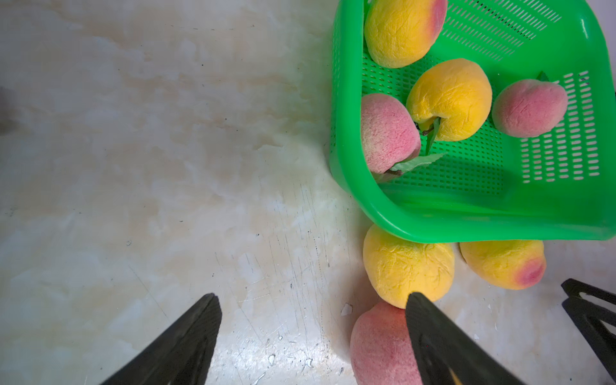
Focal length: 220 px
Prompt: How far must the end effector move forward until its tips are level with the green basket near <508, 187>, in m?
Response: approx. 0.219 m

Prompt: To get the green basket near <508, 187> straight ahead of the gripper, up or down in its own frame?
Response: down

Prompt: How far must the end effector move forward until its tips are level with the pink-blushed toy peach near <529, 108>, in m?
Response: approx. 0.214 m

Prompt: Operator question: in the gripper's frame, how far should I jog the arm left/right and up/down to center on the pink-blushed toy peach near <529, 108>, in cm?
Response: right by 27.1 cm, up by 4.7 cm

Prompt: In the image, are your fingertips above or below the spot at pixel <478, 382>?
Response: above

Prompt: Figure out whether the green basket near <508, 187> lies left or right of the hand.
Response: right

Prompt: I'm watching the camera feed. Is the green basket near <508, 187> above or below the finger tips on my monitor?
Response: above

